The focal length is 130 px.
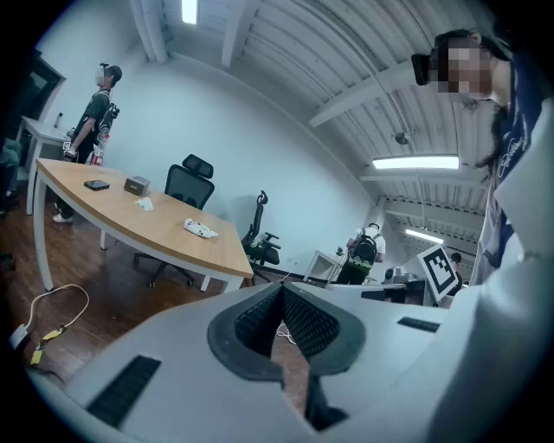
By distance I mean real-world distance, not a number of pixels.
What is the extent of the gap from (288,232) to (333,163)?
1715mm

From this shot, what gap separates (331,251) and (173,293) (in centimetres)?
309.6

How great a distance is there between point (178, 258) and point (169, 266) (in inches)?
48.33

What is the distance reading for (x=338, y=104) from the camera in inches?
53.47

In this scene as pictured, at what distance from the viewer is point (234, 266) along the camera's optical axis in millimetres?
457

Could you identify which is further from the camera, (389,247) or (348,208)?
(389,247)

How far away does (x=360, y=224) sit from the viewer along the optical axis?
3.347 meters

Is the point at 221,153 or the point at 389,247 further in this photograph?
the point at 389,247

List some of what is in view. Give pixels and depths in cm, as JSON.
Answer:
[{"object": "flat white patterned pack", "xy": [200, 228], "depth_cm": 55.7}, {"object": "long light wooden table", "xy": [164, 235], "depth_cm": 38.0}]

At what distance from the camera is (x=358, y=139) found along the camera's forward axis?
2.064 metres

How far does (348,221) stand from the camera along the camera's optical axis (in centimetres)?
306.9

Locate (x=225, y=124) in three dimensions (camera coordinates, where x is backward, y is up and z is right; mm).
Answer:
(-1585, 1401, -777)

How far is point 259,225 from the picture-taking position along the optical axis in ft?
5.919

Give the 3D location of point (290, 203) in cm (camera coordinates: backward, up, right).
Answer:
(-229.2, 28.1, 21.0)

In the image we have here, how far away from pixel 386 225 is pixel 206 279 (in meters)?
5.181

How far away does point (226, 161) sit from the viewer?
1.731m

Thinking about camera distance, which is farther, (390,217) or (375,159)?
(390,217)

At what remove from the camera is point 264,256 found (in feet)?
5.250
